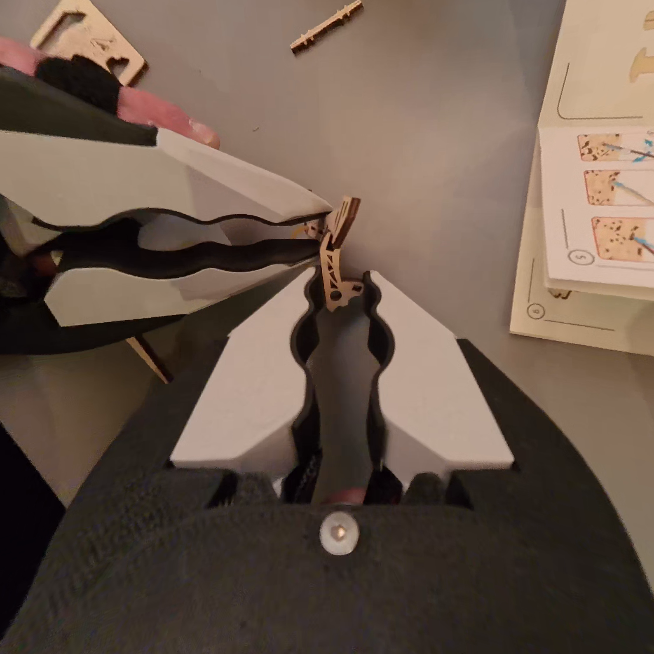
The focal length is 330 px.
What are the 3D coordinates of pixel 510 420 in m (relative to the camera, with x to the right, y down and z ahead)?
(0.040, 0.020, 0.071)

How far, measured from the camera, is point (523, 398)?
7.5 centimetres

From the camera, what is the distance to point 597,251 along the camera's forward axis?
0.294 ft

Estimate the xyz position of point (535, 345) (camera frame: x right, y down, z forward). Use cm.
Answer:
(8.5, 0.7, 13.0)

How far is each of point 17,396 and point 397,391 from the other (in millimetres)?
261

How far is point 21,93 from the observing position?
3.08 inches

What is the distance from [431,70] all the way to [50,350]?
20.0 cm

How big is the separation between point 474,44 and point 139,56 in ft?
0.652

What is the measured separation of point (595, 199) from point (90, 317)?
0.581 feet

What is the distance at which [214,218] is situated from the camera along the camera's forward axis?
4.38 inches

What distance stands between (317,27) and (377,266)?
13.0cm

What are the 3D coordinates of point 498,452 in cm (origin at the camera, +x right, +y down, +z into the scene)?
(3.4, 2.4, 6.5)

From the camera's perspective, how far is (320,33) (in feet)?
0.537

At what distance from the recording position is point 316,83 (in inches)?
6.51

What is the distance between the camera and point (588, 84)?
11.6cm

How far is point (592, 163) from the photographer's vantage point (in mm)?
108

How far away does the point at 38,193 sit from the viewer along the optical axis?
9.3 cm
